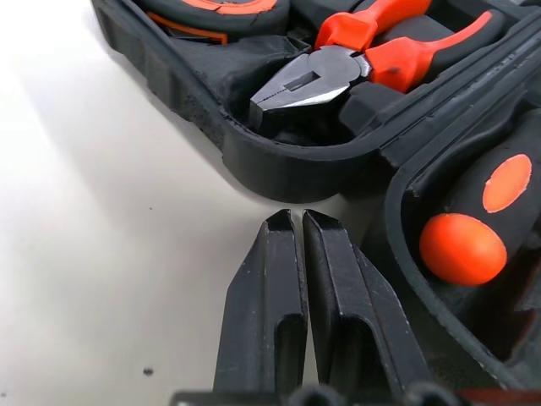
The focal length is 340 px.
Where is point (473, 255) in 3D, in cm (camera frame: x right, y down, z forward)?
(5.1, 1.3, 8.3)

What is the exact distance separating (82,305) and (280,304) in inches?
2.33

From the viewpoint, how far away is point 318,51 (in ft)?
0.391

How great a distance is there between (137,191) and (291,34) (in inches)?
3.57

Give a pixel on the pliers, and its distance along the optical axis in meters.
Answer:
(347,63), 0.116 meters

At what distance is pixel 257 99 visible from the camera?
0.102 m

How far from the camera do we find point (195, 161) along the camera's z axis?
0.119m

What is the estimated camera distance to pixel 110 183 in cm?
10.9

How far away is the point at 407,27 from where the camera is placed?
135mm

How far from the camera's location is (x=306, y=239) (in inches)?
3.73

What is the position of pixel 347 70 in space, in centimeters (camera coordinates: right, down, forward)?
(2.7, -4.6, 11.4)

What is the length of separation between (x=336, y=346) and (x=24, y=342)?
75mm

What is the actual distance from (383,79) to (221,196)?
0.071m

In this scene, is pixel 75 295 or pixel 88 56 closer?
pixel 75 295

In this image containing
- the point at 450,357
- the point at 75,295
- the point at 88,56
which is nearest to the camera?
the point at 450,357

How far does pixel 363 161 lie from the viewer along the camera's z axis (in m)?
0.094

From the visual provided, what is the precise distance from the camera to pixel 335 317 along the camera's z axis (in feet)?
0.198

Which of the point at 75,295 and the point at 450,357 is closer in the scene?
the point at 450,357
